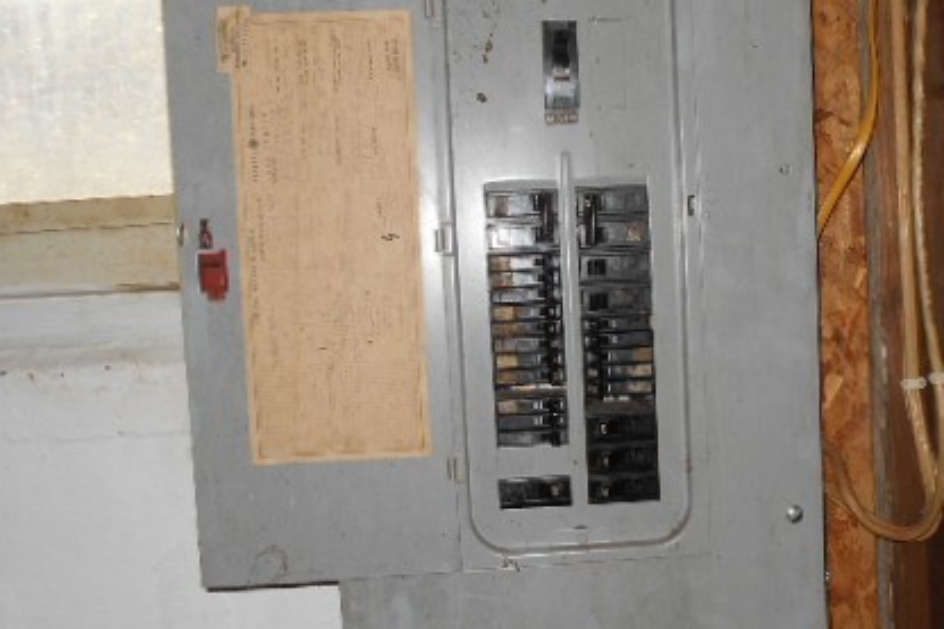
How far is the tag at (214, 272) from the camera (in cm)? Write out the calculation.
Edge pixels: (211, 249), (214, 301)
Real size ≈ 4.0 cm
Size in the image = √((214 − 211)² + (301 − 249)²) = 52 px
Focal length ≈ 1090 px
Depth = focal length × real size ÷ size in the image = 1090 × 4.0 ÷ 52 = 83.8 cm
